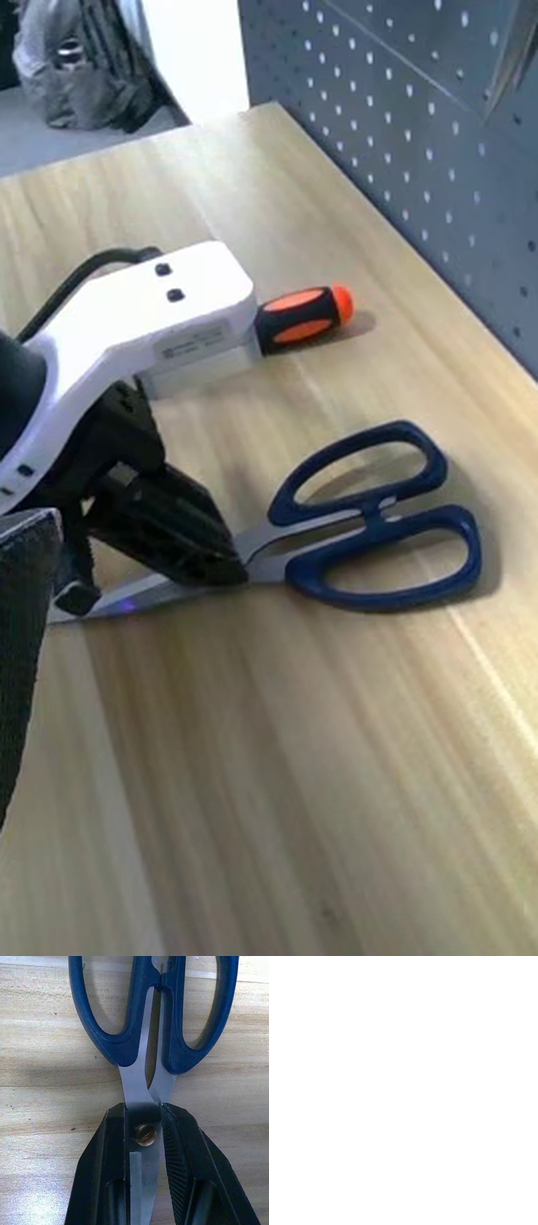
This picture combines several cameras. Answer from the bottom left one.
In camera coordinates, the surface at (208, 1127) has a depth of 11.6 cm.
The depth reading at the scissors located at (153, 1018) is 10.2 cm.
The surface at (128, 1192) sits 6.2 cm from the camera.
